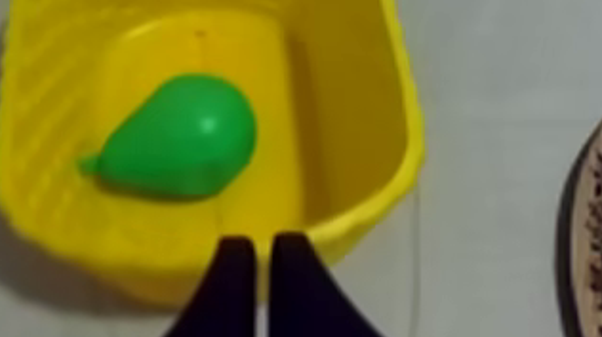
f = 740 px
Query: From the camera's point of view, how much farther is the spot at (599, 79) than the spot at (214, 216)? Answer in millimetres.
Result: The spot at (599, 79) is farther by 69 mm.
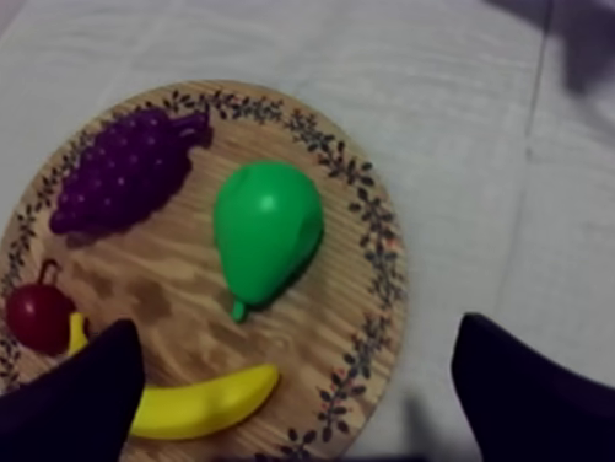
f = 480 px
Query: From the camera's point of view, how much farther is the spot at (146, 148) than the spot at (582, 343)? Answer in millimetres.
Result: The spot at (146, 148) is farther by 43 mm.
